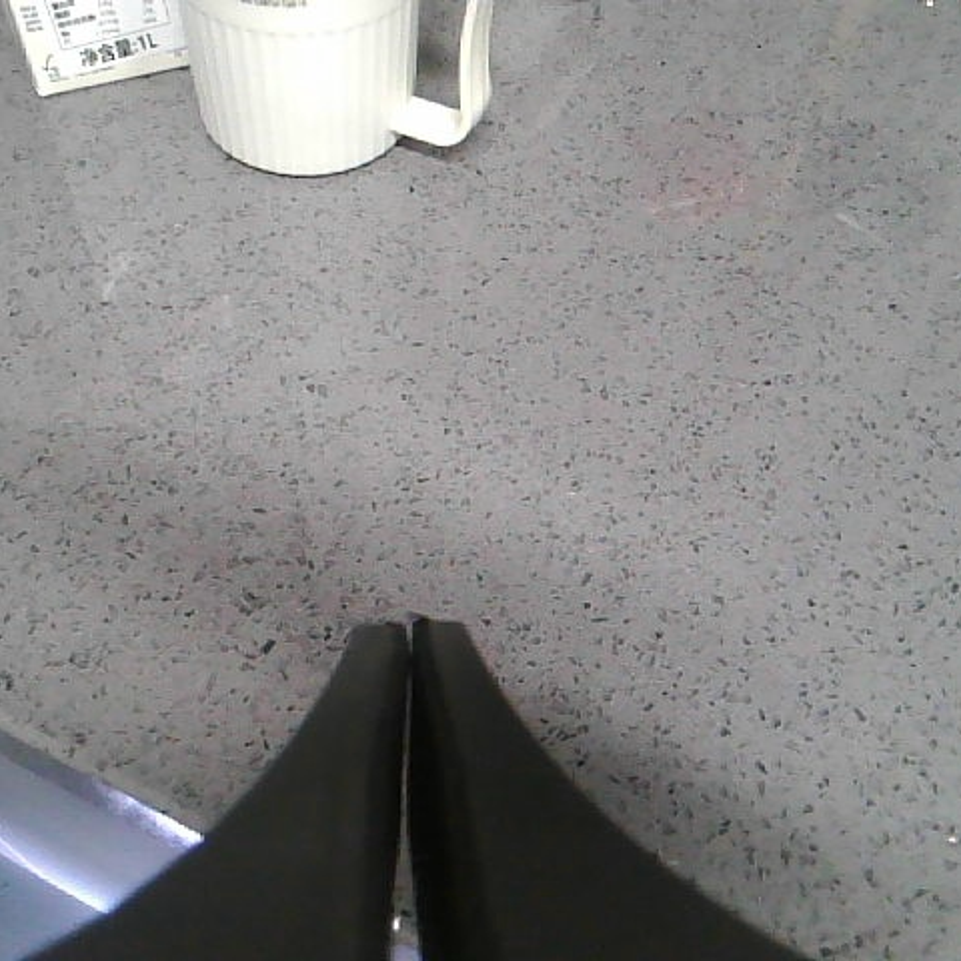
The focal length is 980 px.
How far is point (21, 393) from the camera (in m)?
0.277
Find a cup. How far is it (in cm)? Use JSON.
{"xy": [305, 75], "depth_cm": 30.7}
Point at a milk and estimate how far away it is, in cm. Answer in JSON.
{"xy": [95, 45], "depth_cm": 35.1}
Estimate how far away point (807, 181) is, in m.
0.346
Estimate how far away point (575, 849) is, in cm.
6.7
